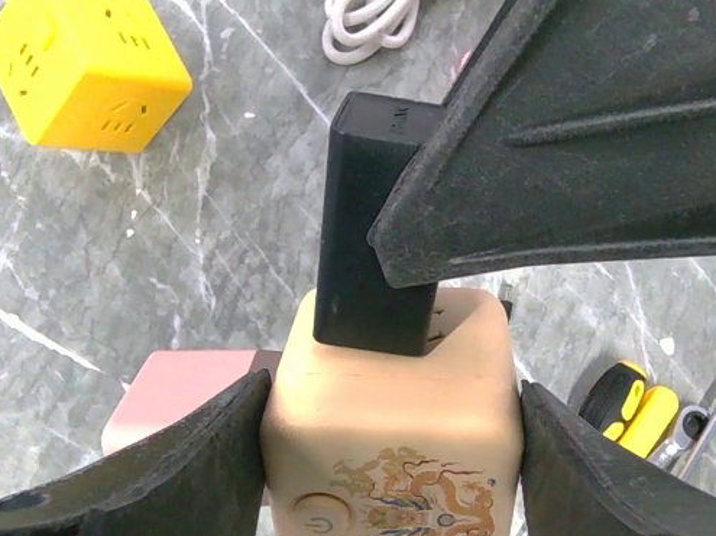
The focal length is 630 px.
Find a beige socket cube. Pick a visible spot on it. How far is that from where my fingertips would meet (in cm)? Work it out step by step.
Where the fingertips would meet: pixel (398, 390), depth: about 14.9 cm
Beige socket cube: pixel (392, 429), depth: about 12.5 cm
Ahead = object depth - fingertip depth = 12.5 - 14.9 = -2.4 cm
Right of the fingertips: about 0.0 cm
Down from the fingertips: about 0.5 cm
Distance = sqrt(ahead^2 + right^2 + down^2) = sqrt((-2.4)^2 + 0.0^2 + 0.5^2) = 2.5 cm
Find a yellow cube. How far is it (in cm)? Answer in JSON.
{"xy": [78, 49], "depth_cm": 26.6}
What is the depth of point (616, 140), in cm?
10.4
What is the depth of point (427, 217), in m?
0.116
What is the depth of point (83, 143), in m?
0.309
